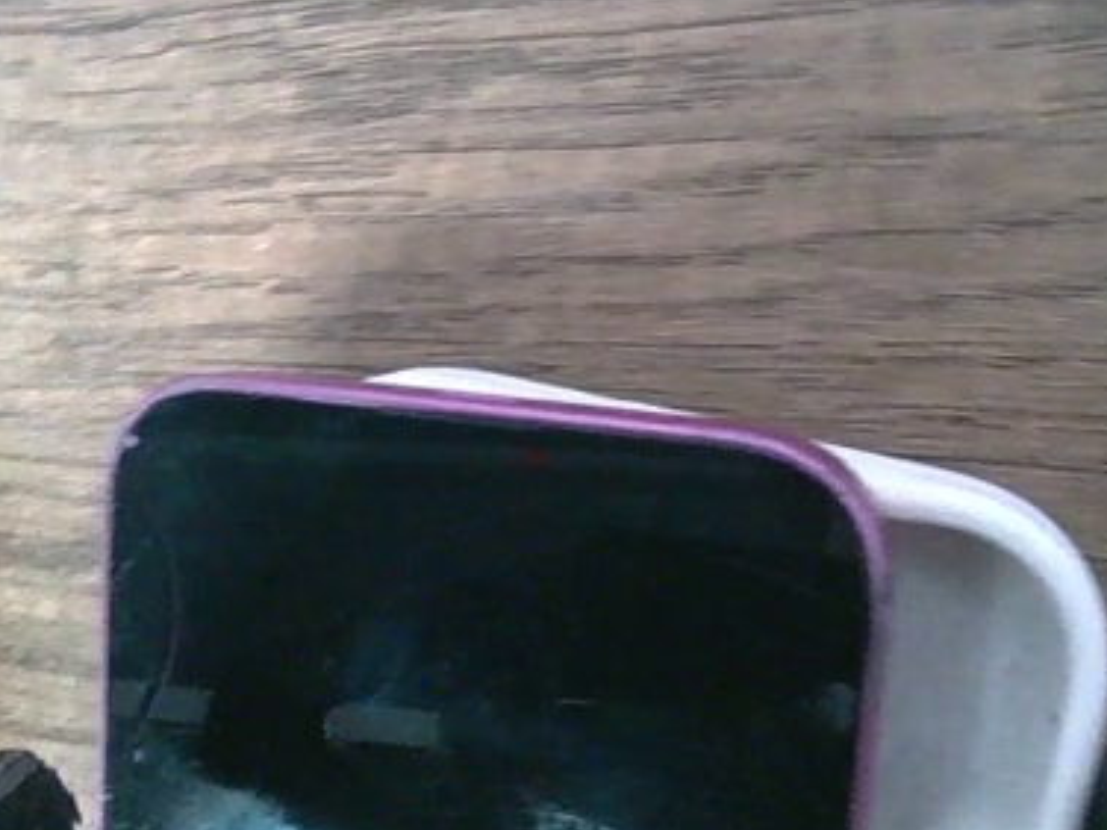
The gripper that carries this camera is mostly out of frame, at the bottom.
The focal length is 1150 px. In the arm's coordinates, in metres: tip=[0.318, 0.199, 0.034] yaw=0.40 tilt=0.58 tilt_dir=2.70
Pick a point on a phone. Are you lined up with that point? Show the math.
Phone: pixel (487, 743)
Going straight down, the gripper lands at: (575, 826)
Gap right in the picture ≈ -0.007 m
Gap up in the picture ≈ 0.007 m
Picture right, in the arm's axes = (cos(yaw), sin(yaw)) = (cos(0.40), sin(0.40)) = (0.921, 0.389)
Picture up, in the arm's axes = (-sin(yaw), cos(yaw)) = (-0.389, 0.921)
Move = gap right × picture right + gap up × picture up = -0.007 × (0.921, 0.389) + 0.007 × (-0.389, 0.921) = (-0.009, 0.004) m
Target = tip + move = (0.318, 0.199) + (-0.009, 0.004) = (0.309, 0.203) m
Distance to move = √((-0.009)² + 0.004²) = 0.010 m
Lined up (within 0.02 m)? 0.010 < 0.02, so yes
